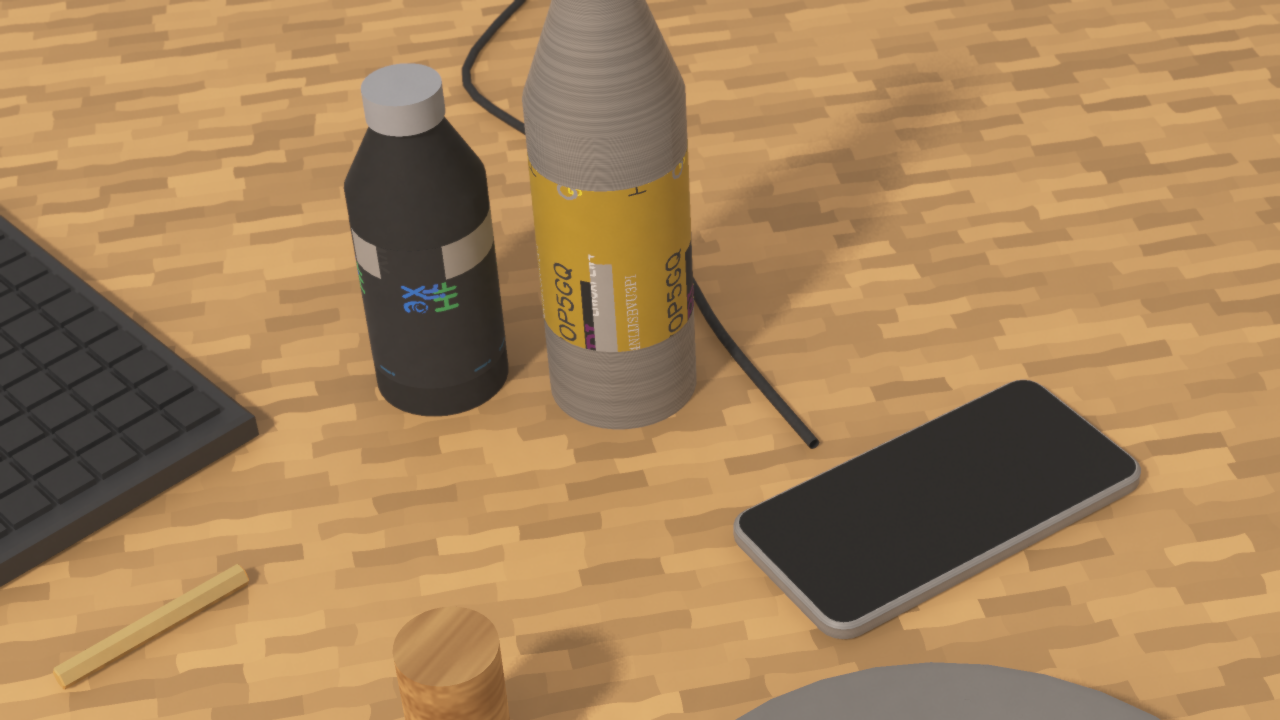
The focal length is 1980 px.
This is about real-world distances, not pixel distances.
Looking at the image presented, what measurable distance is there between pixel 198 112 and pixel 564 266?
322mm

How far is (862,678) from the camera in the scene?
65.2cm

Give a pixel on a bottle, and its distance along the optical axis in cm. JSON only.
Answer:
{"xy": [424, 249], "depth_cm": 74.7}

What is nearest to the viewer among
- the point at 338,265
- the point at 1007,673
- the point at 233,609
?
the point at 1007,673

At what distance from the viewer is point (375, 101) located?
72.4cm

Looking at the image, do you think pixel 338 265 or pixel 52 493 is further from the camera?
pixel 338 265

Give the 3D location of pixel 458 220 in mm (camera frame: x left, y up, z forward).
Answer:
(68, 53, 746)

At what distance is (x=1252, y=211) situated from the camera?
0.88 metres

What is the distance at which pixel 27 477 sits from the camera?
2.501ft

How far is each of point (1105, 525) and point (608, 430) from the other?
19.6 centimetres

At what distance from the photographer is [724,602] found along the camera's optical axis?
713mm

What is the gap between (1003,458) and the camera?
0.75 meters

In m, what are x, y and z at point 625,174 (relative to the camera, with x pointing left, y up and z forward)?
(0.005, 0.067, 0.712)

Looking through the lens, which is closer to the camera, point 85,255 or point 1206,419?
point 1206,419

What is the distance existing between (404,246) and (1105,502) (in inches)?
11.00

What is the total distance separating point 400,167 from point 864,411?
208mm

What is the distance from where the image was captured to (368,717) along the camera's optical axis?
680 mm

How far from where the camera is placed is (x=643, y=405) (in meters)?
0.78
